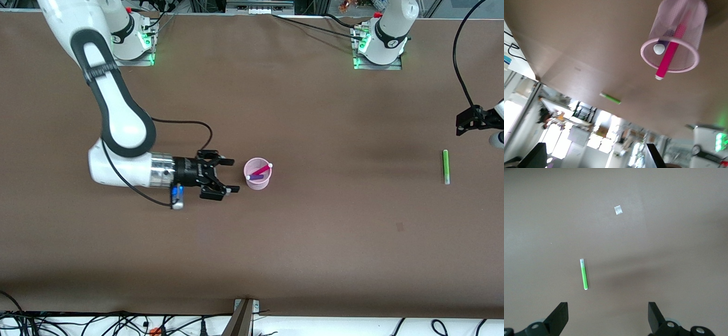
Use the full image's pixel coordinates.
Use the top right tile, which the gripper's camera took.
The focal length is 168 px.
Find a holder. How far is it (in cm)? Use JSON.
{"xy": [685, 8], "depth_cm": 25.8}
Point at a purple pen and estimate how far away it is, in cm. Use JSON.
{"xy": [664, 45], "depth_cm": 23.9}
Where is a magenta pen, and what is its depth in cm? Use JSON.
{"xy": [669, 55], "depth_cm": 27.0}
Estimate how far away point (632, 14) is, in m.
0.342
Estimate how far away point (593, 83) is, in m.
0.836
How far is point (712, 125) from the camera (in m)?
0.745
